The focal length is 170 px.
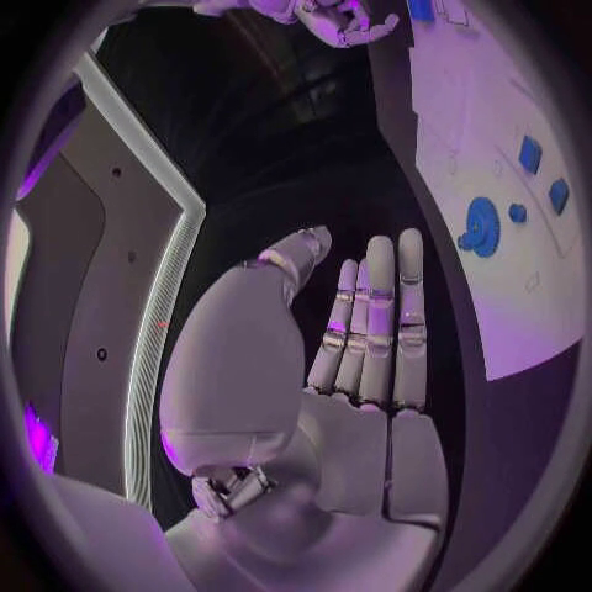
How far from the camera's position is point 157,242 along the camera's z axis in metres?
1.14

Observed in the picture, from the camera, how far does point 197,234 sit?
1441mm

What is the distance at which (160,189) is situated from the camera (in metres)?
1.12

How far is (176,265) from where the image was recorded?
1.30m

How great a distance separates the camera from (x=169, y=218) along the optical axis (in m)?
1.23

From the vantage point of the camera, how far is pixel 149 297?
108.5 centimetres

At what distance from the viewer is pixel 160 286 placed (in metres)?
1.17

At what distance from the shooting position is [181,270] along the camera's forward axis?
1.34 meters
